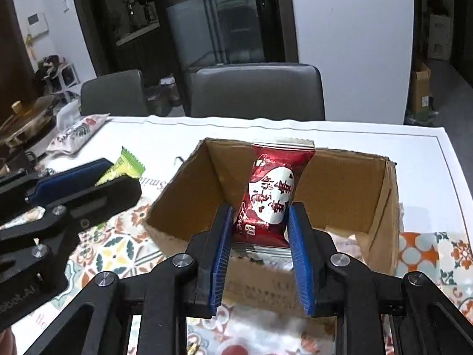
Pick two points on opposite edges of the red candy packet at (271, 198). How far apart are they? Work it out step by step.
Real span ≈ 5.2 cm
Opposite edges: (260, 245), (285, 142)
Apparent span = √((285 − 260)² + (245 − 142)²) = 106 px
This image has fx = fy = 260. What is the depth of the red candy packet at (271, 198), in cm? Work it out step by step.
Depth = focal length × real span / apparent span = 260 × 5.2 / 106 = 12.8 cm
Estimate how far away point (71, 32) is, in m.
1.552
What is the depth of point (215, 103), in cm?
71.6
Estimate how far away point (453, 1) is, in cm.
218.1
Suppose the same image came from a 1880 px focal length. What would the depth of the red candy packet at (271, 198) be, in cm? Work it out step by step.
Depth = focal length × real span / apparent span = 1880 × 5.2 / 106 = 92.2 cm
